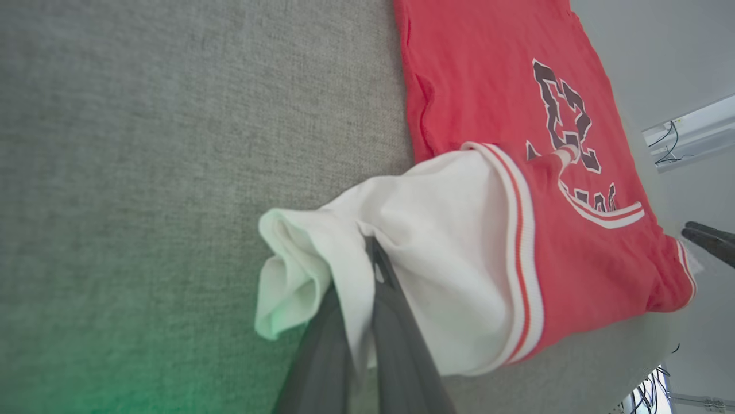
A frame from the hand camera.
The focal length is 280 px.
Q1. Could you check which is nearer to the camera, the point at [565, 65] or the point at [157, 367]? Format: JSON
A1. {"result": "point at [157, 367]"}

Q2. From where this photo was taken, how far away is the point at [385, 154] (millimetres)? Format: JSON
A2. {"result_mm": 112}

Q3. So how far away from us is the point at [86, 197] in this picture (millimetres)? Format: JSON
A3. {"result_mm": 63}

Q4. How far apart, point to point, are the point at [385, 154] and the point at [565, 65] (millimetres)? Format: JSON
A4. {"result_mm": 246}

